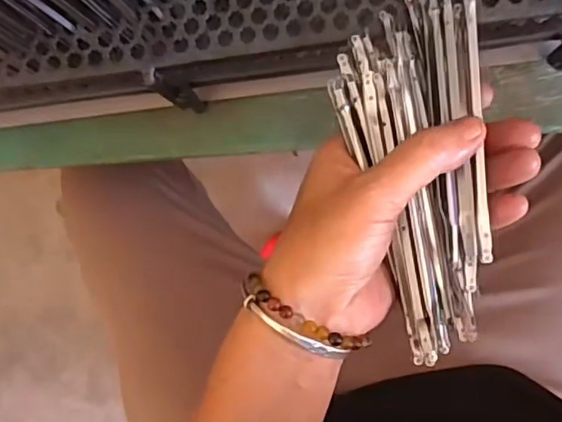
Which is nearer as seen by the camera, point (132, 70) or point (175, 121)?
point (132, 70)

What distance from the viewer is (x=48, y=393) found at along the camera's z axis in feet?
3.288

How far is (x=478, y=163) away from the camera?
24.5 cm

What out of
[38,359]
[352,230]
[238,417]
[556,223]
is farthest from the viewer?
[38,359]

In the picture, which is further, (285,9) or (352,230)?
(285,9)

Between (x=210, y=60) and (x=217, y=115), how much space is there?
79 millimetres

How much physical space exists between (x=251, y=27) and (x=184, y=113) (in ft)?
0.341

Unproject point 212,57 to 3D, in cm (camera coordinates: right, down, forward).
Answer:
(-3.5, -7.9, 28.6)

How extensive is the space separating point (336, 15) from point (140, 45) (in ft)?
0.337

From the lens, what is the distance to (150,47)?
0.289 meters

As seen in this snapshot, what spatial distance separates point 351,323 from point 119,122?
22.1 cm

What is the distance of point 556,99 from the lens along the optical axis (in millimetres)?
342

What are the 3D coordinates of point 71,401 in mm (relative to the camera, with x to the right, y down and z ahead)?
(-390, 354, 1002)

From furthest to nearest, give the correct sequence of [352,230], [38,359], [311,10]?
[38,359], [311,10], [352,230]

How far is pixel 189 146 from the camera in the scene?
0.380m

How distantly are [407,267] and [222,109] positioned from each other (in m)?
0.173

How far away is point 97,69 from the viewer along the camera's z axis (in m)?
0.294

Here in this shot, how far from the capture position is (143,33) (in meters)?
0.290

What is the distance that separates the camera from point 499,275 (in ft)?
1.329

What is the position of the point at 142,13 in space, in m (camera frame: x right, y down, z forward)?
(-0.073, -0.104, 0.292)

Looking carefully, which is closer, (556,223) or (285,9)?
(285,9)

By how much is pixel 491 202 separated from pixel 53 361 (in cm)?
94.9

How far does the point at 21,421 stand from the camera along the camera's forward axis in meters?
1.009
